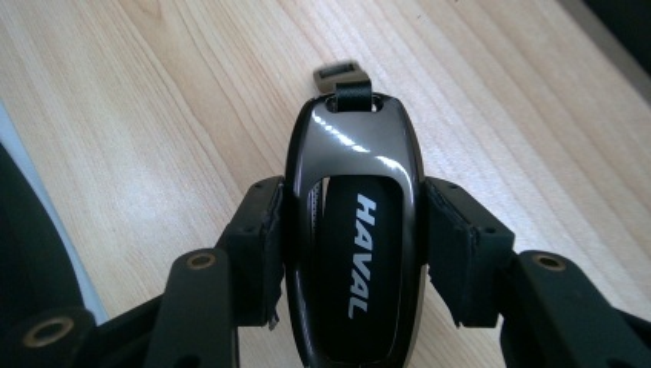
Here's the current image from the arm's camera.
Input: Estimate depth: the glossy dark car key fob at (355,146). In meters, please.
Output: 0.084 m or so.
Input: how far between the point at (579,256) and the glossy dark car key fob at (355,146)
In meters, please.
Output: I get 0.121 m.
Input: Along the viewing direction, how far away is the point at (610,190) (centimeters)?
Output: Close to 14.0 cm.
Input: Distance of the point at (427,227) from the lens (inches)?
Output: Somewhere near 3.4 in.
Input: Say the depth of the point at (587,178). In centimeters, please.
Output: Somewhere near 14.1 cm.
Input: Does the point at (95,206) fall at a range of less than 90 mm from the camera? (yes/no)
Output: No
